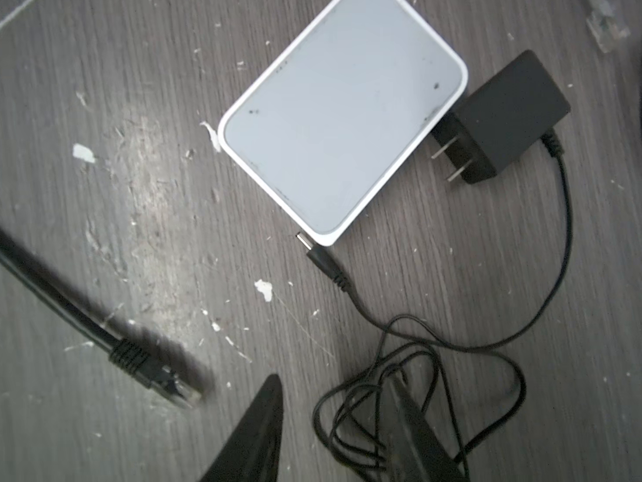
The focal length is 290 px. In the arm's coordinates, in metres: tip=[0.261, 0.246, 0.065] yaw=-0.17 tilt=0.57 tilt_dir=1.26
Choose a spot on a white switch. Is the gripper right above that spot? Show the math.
White switch: pixel (341, 103)
Where the gripper would land: (321, 340)
Error right in the picture ≈ 0.008 m
Error up in the picture ≈ 0.104 m
Picture right, in the arm's axes = (cos(yaw), sin(yaw)) = (cos(-0.17), sin(-0.17)) = (0.986, -0.169)
Picture up, in the arm's axes = (-sin(yaw), cos(yaw)) = (0.169, 0.986)
Move = error right · picture right + error up · picture up = 0.008 · (0.986, -0.169) + 0.104 · (0.169, 0.986) = (0.025, 0.101) m
Goal = tip + move = (0.261, 0.246) + (0.025, 0.101) = (0.286, 0.347) m
Distance to move = √(0.025² + 0.101²) = 0.104 m
Lined up (within 0.02 m)? 0.104 ≥ 0.02, so no
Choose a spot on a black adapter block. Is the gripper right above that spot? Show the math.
Black adapter block: pixel (509, 116)
Where the gripper would land: (321, 340)
Error right in the picture ≈ 0.084 m
Error up in the picture ≈ 0.100 m
Picture right, in the arm's axes = (cos(yaw), sin(yaw)) = (cos(-0.17), sin(-0.17)) = (0.986, -0.169)
Picture up, in the arm's axes = (-sin(yaw), cos(yaw)) = (0.169, 0.986)
Move = error right · picture right + error up · picture up = 0.084 · (0.986, -0.169) + 0.100 · (0.169, 0.986) = (0.100, 0.084) m
Goal = tip + move = (0.261, 0.246) + (0.100, 0.084) = (0.361, 0.330) m
Distance to move = √(0.100² + 0.084²) = 0.131 m
Lined up (within 0.02 m)? 0.131 ≥ 0.02, so no
